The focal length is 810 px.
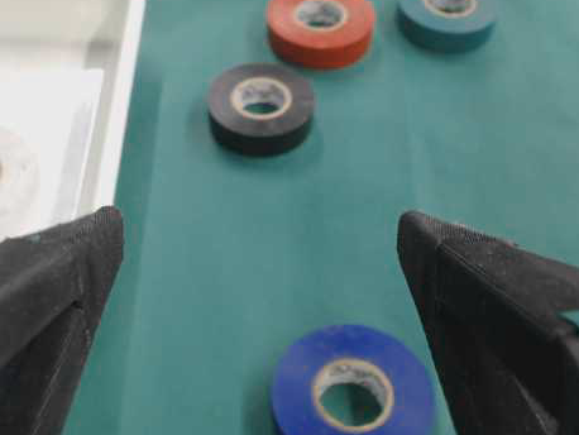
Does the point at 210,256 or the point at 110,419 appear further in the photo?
the point at 210,256

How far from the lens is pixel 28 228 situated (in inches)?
17.39

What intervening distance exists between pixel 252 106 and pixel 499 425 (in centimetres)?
40.0

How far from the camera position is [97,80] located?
1.708ft

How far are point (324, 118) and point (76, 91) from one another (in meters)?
0.16

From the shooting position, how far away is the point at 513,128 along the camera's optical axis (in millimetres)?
516

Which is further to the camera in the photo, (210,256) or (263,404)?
(210,256)

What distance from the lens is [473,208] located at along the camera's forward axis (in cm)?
47.3

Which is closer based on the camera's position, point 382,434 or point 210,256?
point 382,434

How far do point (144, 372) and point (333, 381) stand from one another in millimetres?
92

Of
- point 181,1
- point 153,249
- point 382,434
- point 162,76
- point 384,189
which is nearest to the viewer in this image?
point 382,434

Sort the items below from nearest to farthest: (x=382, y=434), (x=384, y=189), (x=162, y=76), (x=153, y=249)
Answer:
(x=382, y=434) < (x=153, y=249) < (x=384, y=189) < (x=162, y=76)

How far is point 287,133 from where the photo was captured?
1.569 feet

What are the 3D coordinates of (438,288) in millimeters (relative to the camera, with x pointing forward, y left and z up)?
(143, -26, -13)

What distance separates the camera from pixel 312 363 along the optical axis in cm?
38.5

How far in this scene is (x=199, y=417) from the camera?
38.1 centimetres

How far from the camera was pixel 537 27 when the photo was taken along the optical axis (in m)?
0.58

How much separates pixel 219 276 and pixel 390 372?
10.6 cm

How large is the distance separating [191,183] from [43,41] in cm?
16.5

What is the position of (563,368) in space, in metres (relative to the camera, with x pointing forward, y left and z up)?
(0.098, -0.033, -0.018)

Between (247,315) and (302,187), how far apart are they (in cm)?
9.4

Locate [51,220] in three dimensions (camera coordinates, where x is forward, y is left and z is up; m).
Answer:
(0.447, 0.134, -0.002)

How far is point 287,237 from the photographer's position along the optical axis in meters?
0.45
